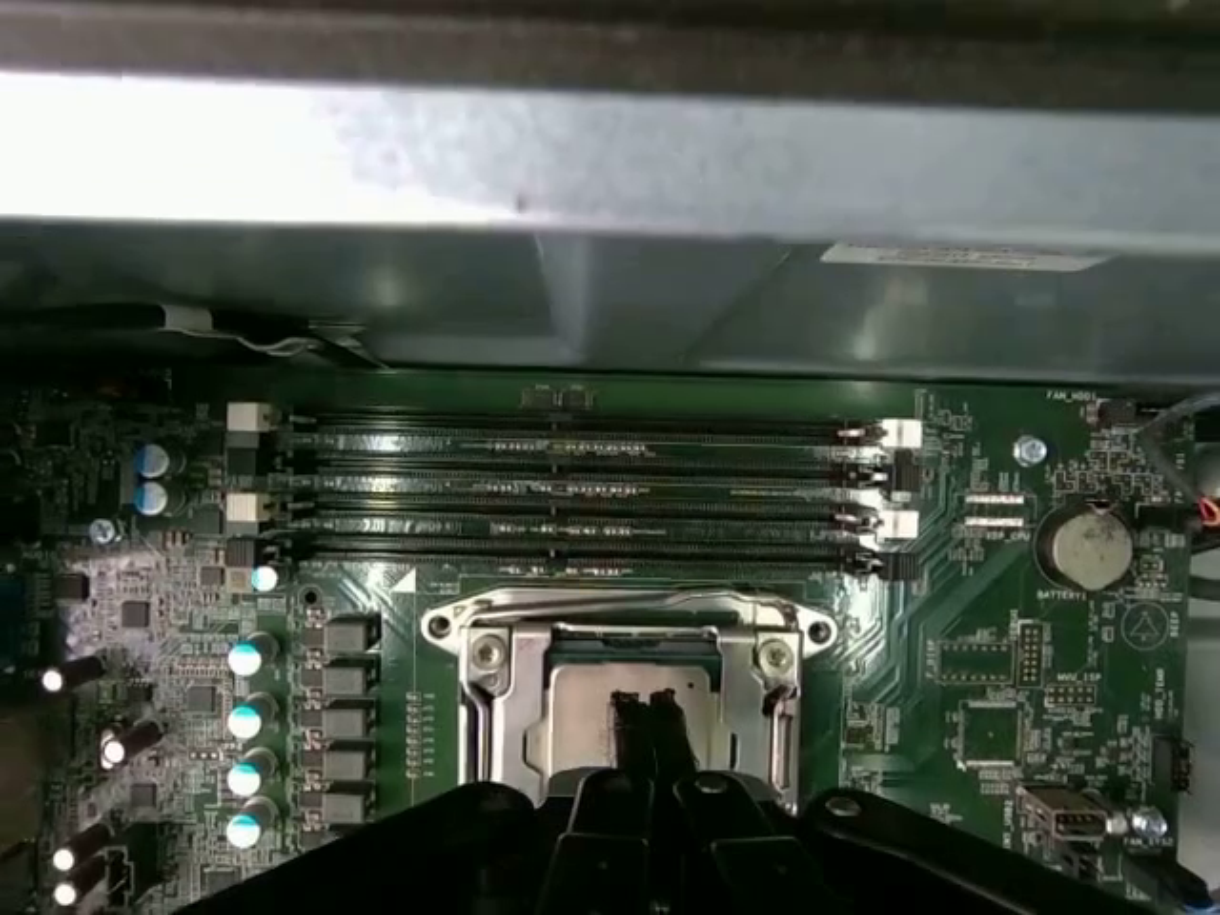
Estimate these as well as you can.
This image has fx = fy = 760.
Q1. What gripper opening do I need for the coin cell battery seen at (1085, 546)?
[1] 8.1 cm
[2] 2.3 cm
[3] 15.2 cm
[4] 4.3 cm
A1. 2

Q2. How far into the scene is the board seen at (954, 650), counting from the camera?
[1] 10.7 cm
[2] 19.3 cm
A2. 2

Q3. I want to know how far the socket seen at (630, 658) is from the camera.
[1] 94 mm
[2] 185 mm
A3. 2

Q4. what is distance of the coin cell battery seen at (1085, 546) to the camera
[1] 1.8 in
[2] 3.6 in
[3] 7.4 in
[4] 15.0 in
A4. 3

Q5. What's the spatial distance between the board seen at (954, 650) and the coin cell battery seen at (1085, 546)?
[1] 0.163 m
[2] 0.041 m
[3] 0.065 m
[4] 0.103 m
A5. 2

